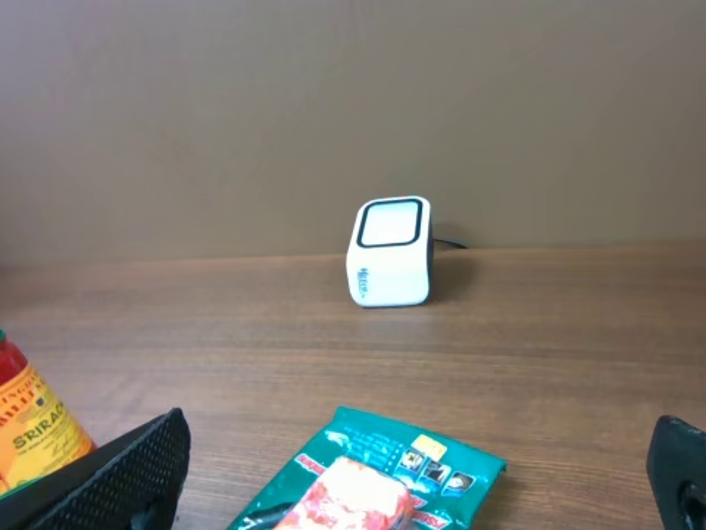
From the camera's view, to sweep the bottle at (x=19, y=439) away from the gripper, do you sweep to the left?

yes

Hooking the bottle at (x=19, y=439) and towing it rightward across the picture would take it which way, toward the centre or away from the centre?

toward the centre

